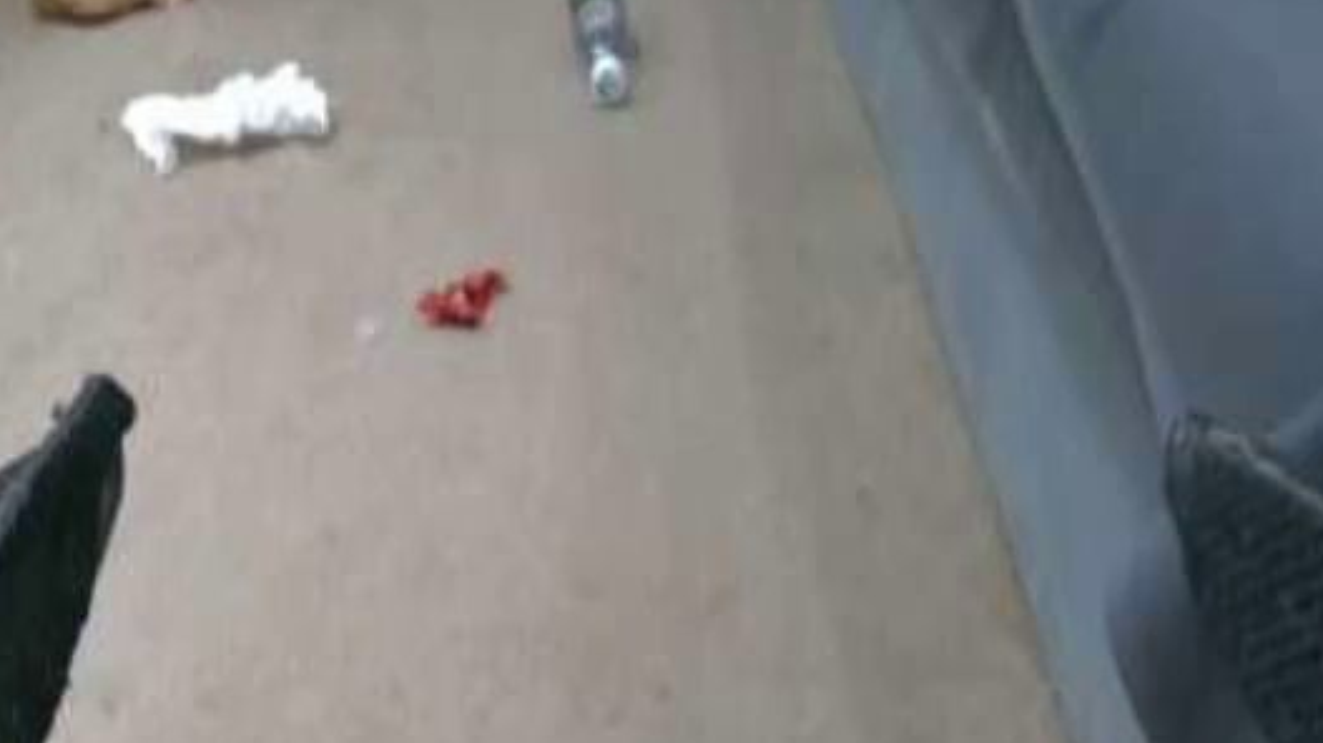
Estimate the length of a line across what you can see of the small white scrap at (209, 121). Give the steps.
Real span ≈ 18.5 cm
Edges: (133, 140), (326, 93)
Span in pixels = √((326 - 133)² + (140 - 93)²) = 199 px
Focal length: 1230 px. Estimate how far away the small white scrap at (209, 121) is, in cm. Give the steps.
Depth = focal length · real span / span in pixels = 1230 · 18.5 / 199 = 114.3 cm
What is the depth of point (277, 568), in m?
0.76
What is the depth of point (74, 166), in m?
1.16
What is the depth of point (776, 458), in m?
0.82
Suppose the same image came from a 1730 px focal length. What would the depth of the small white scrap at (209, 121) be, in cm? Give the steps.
Depth = focal length · real span / span in pixels = 1730 · 18.5 / 199 = 160.8 cm
